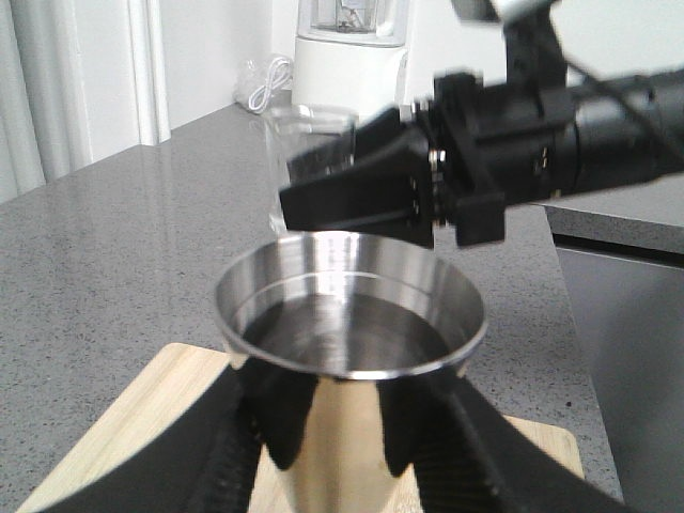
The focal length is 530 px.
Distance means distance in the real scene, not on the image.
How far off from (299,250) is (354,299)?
1.6cm

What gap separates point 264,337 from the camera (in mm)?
106

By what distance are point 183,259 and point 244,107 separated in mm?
667

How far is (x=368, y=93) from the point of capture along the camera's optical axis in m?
0.95

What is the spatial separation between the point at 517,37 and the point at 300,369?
0.722ft

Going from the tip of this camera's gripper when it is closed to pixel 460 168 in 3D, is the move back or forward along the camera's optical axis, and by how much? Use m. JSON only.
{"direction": "forward", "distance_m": 0.108}

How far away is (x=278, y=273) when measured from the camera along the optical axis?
110 millimetres

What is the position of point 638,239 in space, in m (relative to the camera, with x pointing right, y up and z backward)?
(0.414, -0.007, -0.744)

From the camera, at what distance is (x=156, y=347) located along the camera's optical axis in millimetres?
396

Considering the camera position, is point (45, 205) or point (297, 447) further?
point (45, 205)

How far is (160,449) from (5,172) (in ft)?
2.17

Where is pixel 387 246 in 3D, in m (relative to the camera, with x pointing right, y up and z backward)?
(0.009, -0.002, -0.111)

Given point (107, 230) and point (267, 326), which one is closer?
point (267, 326)

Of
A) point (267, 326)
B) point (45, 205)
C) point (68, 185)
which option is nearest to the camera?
point (267, 326)

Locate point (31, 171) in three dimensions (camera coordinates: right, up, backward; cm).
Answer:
(-38.1, 7.8, -65.1)

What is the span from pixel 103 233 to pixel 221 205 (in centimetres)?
14.3

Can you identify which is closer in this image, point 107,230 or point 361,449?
point 361,449

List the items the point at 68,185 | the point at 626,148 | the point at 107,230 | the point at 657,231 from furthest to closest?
the point at 657,231 → the point at 68,185 → the point at 107,230 → the point at 626,148

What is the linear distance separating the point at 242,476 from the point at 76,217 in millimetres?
567

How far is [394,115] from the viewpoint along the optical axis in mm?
286

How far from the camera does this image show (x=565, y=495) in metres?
0.07

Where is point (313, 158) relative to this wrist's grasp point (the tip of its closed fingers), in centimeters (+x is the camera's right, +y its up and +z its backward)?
(-1.5, 7.2, -15.4)

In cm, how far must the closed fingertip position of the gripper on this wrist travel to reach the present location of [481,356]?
33.0

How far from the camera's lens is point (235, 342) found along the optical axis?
0.261 feet

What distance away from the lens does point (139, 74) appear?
79.8cm

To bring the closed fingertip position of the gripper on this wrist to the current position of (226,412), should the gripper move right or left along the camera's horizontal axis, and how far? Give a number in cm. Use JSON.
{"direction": "left", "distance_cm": 1.8}

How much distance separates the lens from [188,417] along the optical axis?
0.273 ft
